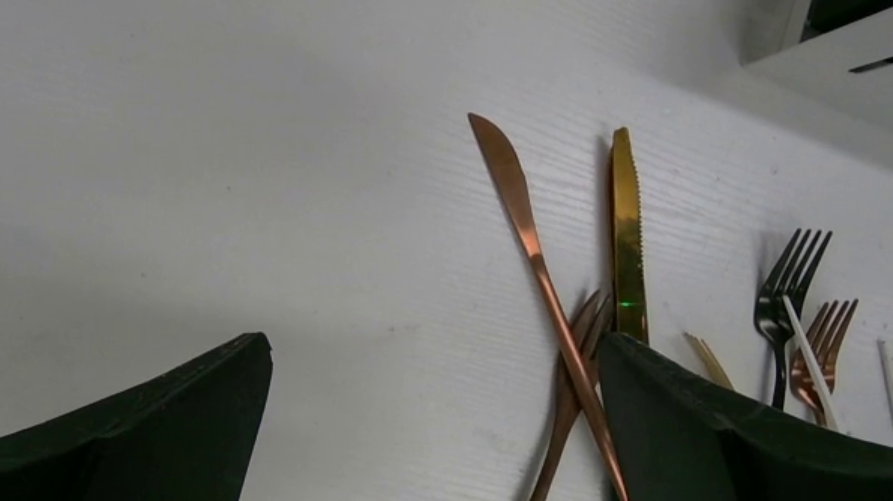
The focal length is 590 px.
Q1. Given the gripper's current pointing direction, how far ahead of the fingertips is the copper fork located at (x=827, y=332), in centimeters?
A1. 9.0 centimeters

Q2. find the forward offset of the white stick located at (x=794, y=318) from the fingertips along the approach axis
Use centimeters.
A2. 9.0 centimeters

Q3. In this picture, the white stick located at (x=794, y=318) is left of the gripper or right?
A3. right

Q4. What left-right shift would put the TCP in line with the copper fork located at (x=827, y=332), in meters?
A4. right: 0.203 meters

